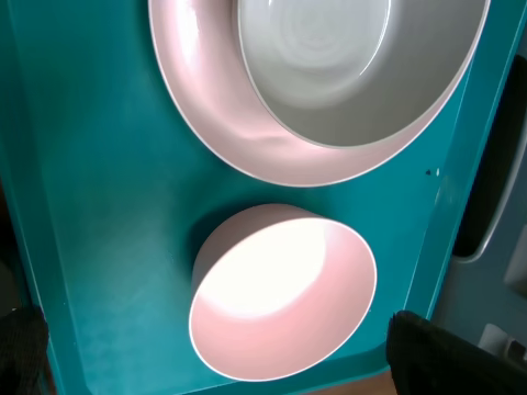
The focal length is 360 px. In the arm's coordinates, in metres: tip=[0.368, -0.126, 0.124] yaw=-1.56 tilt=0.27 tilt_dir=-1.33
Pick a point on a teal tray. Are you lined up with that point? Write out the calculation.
Teal tray: pixel (123, 192)
Where the gripper would land: (161, 174)
Offset right in the picture ≈ -0.023 m
Offset up in the picture ≈ -0.010 m
Picture right, in the arm's axes = (cos(yaw), sin(yaw)) = (cos(-1.56), sin(-1.56)) = (0.011, -1.000)
Picture up, in the arm's axes = (-sin(yaw), cos(yaw)) = (1.000, 0.011)
Move = offset right · picture right + offset up · picture up = -0.023 · (0.011, -1.000) + (-0.010) · (1.000, 0.011) = (-0.010, 0.023) m
Target = tip + move = (0.368, -0.126) + (-0.010, 0.023) = (0.358, -0.103) m
Distance to move = √((-0.010)² + 0.023²) = 0.025 m
Lined up (within 0.02 m)? 0.025 ≥ 0.02, so no
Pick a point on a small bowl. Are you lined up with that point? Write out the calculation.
Small bowl: pixel (284, 270)
Where the gripper would land: (161, 174)
Offset right in the picture ≈ 0.084 m
Offset up in the picture ≈ -0.080 m
Picture right, in the arm's axes = (cos(yaw), sin(yaw)) = (cos(-1.56), sin(-1.56)) = (0.011, -1.000)
Picture up, in the arm's axes = (-sin(yaw), cos(yaw)) = (1.000, 0.011)
Move = offset right · picture right + offset up · picture up = 0.084 · (0.011, -1.000) + (-0.080) · (1.000, 0.011) = (-0.079, -0.085) m
Target = tip + move = (0.368, -0.126) + (-0.079, -0.085) = (0.289, -0.211) m
Distance to move = √((-0.079)² + (-0.085)²) = 0.116 m
Lined up (within 0.02 m)? 0.116 ≥ 0.02, so no
